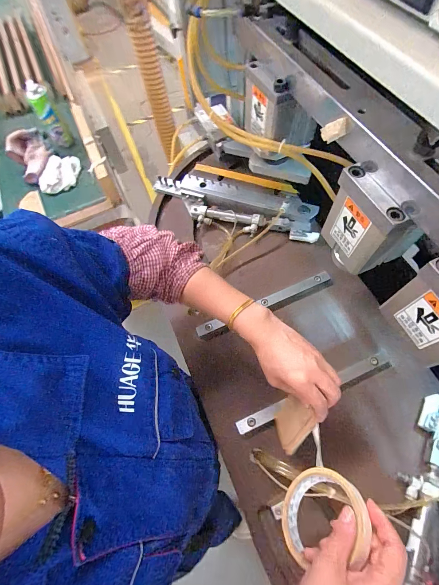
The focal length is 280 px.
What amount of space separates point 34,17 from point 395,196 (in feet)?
6.066

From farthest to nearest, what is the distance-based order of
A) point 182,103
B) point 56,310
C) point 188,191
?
point 182,103, point 188,191, point 56,310

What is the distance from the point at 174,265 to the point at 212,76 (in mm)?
467

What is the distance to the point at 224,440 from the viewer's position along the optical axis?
0.483 m

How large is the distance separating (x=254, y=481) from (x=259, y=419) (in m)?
0.095

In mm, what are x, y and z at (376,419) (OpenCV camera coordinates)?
(265, 216, 476)

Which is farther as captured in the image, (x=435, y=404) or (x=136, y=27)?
(x=136, y=27)

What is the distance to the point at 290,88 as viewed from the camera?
417 mm

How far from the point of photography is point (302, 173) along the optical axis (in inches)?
21.72

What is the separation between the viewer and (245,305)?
38.6 centimetres

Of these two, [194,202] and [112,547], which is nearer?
[112,547]

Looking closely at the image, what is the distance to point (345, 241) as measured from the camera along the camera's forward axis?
16.03 inches

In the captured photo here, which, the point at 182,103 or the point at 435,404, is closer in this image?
the point at 435,404

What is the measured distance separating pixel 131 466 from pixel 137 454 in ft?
0.033

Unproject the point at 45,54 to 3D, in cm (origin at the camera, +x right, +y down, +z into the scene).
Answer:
(-74.6, -102.0, 120.7)

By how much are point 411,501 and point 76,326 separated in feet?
1.646

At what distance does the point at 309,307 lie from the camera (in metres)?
0.548

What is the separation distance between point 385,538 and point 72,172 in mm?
1047

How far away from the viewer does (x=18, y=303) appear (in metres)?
0.216

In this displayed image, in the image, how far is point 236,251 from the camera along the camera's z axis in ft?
1.971

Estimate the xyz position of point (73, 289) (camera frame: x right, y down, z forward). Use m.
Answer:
(-0.132, -0.003, 0.254)

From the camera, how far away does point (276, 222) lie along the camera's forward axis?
0.614 m

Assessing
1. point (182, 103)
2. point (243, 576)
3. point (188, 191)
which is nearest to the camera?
point (188, 191)
